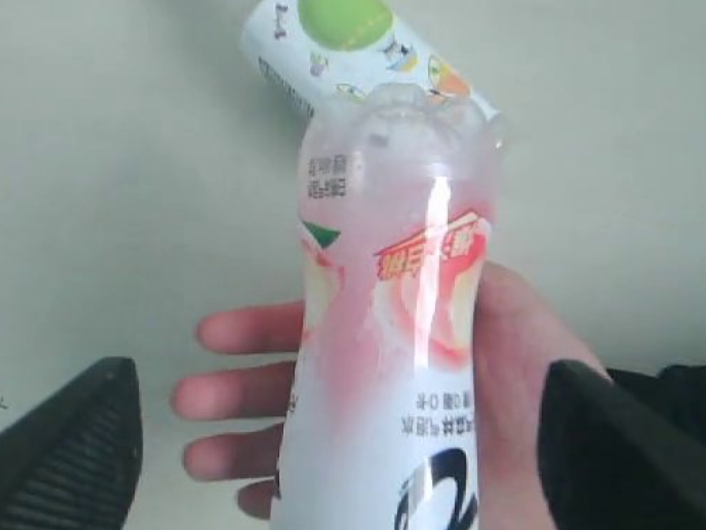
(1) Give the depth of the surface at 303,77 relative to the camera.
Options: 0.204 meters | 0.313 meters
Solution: 0.313 meters
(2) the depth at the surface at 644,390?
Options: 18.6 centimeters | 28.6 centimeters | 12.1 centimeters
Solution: 28.6 centimeters
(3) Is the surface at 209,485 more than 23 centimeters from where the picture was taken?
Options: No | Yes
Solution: Yes
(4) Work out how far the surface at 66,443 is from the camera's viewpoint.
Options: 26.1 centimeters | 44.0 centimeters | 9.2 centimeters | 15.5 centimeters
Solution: 9.2 centimeters
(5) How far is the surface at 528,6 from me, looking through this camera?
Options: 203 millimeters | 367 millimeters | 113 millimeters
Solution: 367 millimeters
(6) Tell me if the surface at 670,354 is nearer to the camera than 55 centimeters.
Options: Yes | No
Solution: Yes
